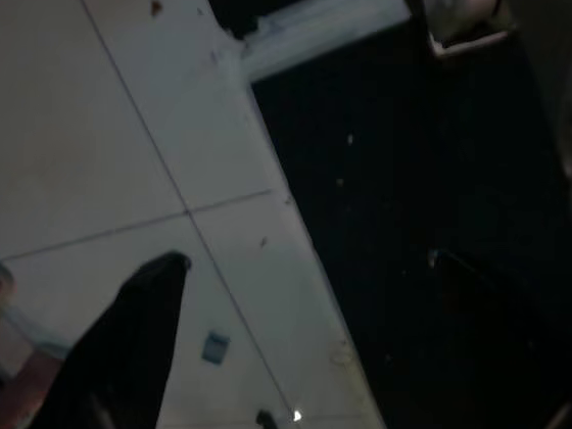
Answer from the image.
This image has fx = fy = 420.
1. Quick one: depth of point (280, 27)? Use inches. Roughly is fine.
21 in
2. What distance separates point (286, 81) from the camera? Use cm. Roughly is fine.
57 cm
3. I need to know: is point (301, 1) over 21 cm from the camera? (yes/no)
yes
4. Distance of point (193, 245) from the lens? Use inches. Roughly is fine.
30 in
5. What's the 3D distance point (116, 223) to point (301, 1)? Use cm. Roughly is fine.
51 cm
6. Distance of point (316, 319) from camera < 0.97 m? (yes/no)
yes
